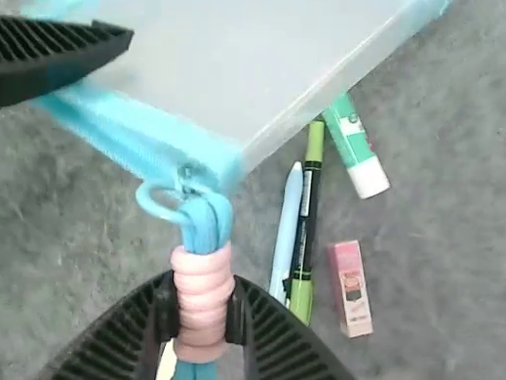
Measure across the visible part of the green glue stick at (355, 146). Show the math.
True span: about 1.8 cm
Opposite edges: (339, 154), (366, 141)
Apparent span = sqrt((366 - 339)^2 + (154 - 141)^2) = 30 px
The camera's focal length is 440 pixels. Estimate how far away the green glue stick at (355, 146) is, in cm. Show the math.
Depth = focal length * true span / apparent span = 440 * 1.8 / 30 = 26.4 cm
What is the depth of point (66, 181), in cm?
26.1
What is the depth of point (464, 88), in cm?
30.3
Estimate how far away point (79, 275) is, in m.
0.262
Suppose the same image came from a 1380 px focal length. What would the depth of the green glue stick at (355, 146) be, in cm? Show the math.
Depth = focal length * true span / apparent span = 1380 * 1.8 / 30 = 82.8 cm
